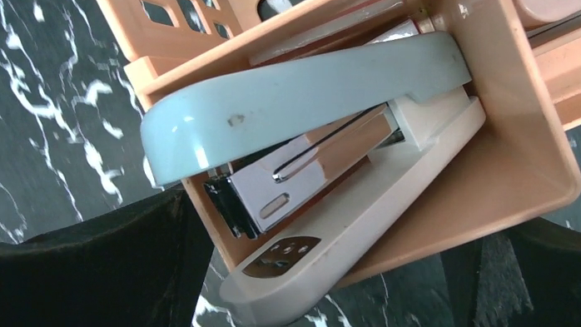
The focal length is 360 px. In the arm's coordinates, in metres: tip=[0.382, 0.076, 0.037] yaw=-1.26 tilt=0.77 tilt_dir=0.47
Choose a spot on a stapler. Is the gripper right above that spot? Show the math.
Stapler: pixel (367, 103)
Going straight down, the gripper lands at: (326, 175)
Offset right in the image ≈ 0.021 m
Offset up in the image ≈ 0.031 m
Image right, in the arm's axes = (cos(yaw), sin(yaw)) = (cos(-1.26), sin(-1.26)) = (0.306, -0.952)
Image up, in the arm's axes = (-sin(yaw), cos(yaw)) = (0.952, 0.306)
Move = offset right · image right + offset up · image up = 0.021 · (0.306, -0.952) + 0.031 · (0.952, 0.306) = (0.036, -0.011) m
Target = tip + move = (0.382, 0.076) + (0.036, -0.011) = (0.418, 0.065) m
Length of the move = √(0.036² + (-0.011)²) = 0.038 m
Lined up (within 0.02 m)? 0.038 ≥ 0.02, so no
